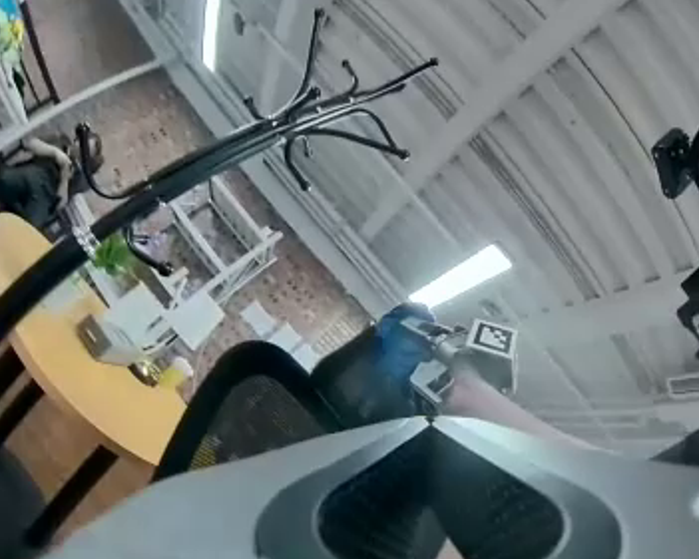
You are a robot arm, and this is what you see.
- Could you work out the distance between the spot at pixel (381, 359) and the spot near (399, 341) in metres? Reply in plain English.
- Straight-line distance, the spot at pixel (381, 359) to the spot near (399, 341): 0.04 m.
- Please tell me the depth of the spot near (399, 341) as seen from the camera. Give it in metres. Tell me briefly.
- The spot near (399, 341) is at a depth of 0.45 m.
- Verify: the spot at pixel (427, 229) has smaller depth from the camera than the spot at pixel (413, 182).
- no
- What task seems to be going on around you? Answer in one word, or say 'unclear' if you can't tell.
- Unclear
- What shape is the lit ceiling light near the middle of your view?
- A long rectangle
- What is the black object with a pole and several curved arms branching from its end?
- A coat rack
